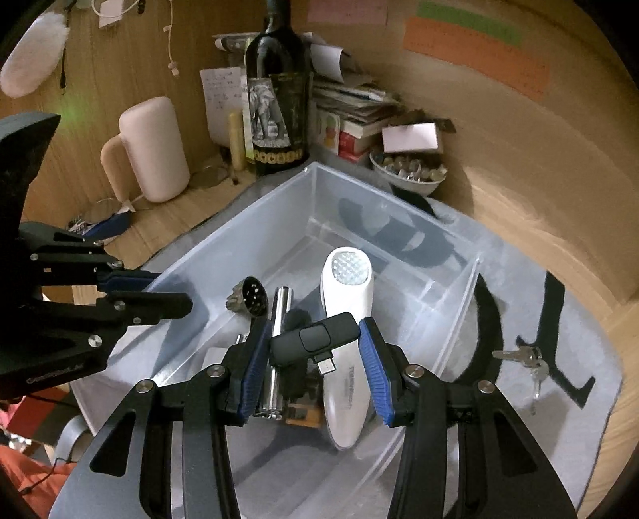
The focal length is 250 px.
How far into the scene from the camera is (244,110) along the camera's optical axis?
289 millimetres

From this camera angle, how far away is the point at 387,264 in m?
0.227

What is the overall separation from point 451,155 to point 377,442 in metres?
0.366

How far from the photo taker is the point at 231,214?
0.919 feet

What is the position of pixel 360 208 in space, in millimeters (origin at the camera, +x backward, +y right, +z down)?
(-207, 41, -49)

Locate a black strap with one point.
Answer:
[555,319]

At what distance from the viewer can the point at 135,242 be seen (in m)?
0.268

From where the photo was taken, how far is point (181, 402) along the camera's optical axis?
2.58 inches

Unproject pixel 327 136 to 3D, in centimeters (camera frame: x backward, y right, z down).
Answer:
(-30.2, 1.9, -17.4)

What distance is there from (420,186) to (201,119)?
0.365m

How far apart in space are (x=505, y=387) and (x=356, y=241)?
20.7 centimetres

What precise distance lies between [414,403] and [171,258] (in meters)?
0.260

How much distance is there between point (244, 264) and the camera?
19.6 cm

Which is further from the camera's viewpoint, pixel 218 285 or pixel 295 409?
pixel 218 285

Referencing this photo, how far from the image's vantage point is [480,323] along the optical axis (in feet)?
0.644

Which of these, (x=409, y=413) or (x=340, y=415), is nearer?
(x=409, y=413)

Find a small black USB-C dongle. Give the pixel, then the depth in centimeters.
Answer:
(314, 339), 11.6 centimeters

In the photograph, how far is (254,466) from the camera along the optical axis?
0.125 m

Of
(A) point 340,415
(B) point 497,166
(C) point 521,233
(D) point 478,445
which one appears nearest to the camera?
(D) point 478,445
